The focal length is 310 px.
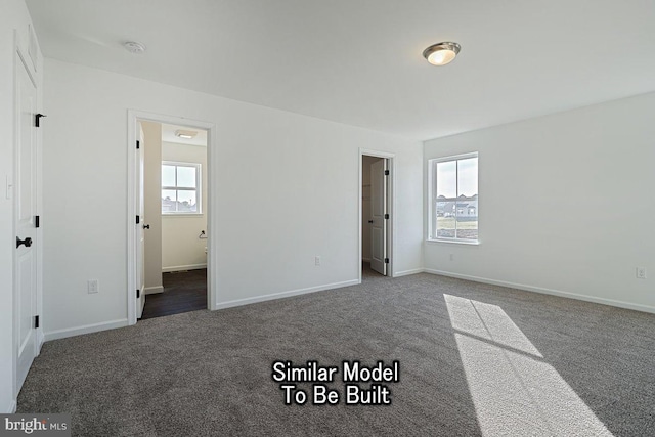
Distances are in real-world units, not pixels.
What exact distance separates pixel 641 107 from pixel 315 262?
4.37m

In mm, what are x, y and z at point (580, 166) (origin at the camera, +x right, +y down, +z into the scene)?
(3315, -683, 4117)

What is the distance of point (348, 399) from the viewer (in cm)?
192

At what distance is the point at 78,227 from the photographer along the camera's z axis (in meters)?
2.92

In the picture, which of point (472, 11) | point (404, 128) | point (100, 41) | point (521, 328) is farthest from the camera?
point (404, 128)

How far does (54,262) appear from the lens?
281cm

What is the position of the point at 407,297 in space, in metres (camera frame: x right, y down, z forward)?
(1.08, 1.06, 4.23)

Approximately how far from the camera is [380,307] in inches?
149

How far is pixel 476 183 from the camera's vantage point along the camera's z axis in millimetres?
5285

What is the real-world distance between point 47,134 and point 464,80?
3963 mm

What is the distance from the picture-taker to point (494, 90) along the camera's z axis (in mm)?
3492

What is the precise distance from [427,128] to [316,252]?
2.68 meters

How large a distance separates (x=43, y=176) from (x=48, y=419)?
205 cm

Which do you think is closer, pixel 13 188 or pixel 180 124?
pixel 13 188

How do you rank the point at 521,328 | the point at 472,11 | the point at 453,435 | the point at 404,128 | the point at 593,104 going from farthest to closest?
the point at 404,128, the point at 593,104, the point at 521,328, the point at 472,11, the point at 453,435

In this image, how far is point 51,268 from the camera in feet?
9.19

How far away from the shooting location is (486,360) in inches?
95.1

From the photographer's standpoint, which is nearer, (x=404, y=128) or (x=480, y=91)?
(x=480, y=91)

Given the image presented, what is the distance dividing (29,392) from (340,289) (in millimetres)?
3399

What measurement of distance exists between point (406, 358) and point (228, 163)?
2.84m

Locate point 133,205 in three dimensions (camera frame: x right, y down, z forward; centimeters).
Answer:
(-195, -13, 317)

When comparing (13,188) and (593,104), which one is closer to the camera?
(13,188)

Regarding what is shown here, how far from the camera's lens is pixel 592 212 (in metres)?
4.04
